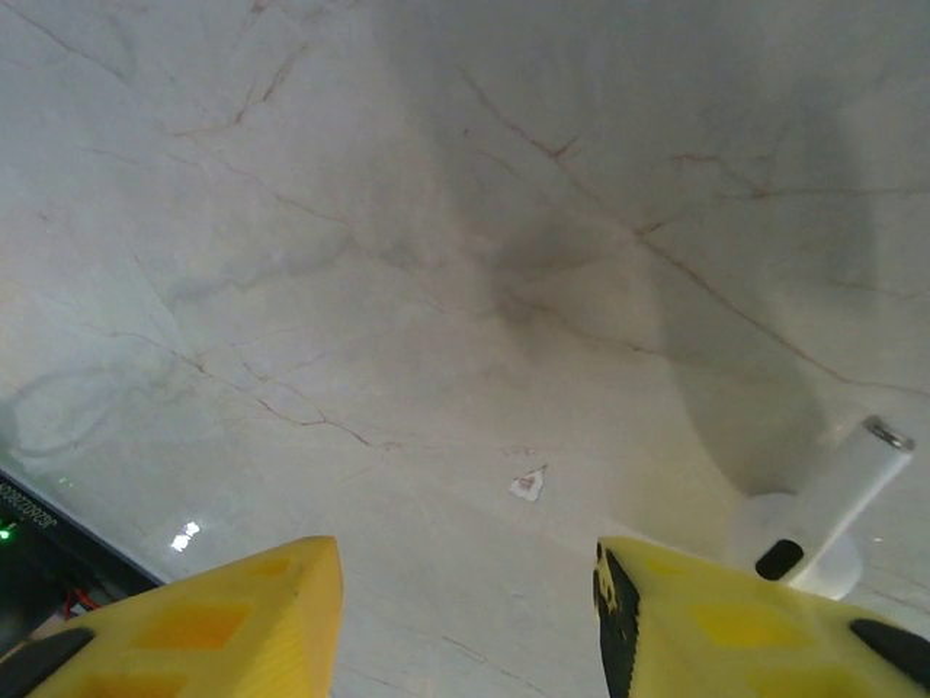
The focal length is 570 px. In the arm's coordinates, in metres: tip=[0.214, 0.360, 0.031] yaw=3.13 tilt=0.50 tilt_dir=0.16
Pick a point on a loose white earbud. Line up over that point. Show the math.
Loose white earbud: pixel (836, 509)
Spot straight below the gripper: (519, 484)
Gap right in the image ≈ 0.048 m
Gap up in the image ≈ 0.017 m (measured in the arm's xy plane; from this camera angle, the point appears below the landing spot)
Image right, in the arm's axes = (cos(yaw), sin(yaw)) = (cos(3.13), sin(3.13)) = (-1.000, 0.012)
Image up, in the arm's axes = (-sin(yaw), cos(yaw)) = (-0.012, -1.000)
Move = gap right × image right + gap up × image up = 0.048 × (-1.000, 0.012) + 0.017 × (-0.012, -1.000) = (-0.048, -0.016) m
New position = tip + move = (0.214, 0.360) + (-0.048, -0.016) = (0.166, 0.344) m
Length of the move = √((-0.048)² + (-0.016)²) = 0.051 m
Lined up to begin with (within 0.02 m)? 0.051 ≥ 0.02, so no
